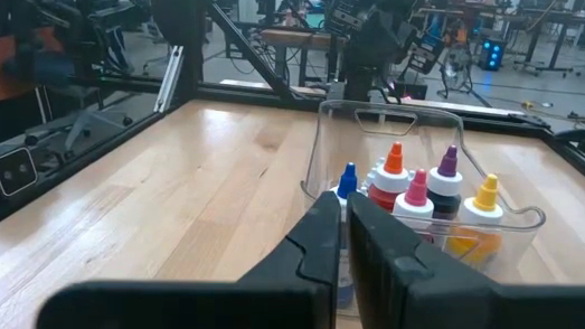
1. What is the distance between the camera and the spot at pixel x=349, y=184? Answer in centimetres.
26.0
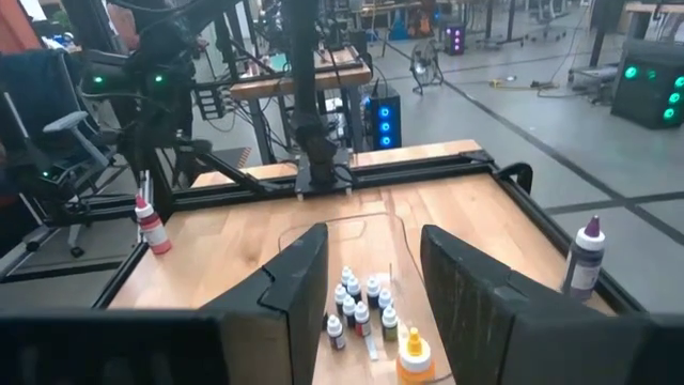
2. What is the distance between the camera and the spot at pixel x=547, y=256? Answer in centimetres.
52.8
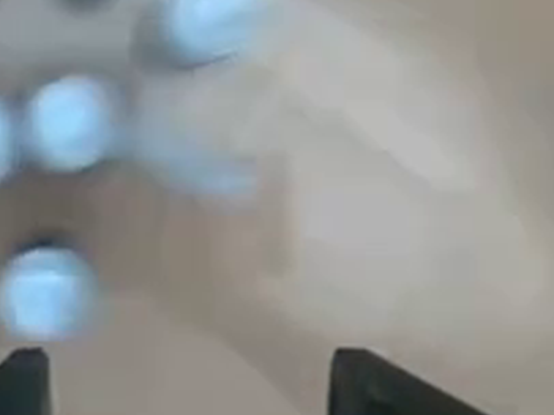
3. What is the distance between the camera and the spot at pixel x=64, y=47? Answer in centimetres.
20.7
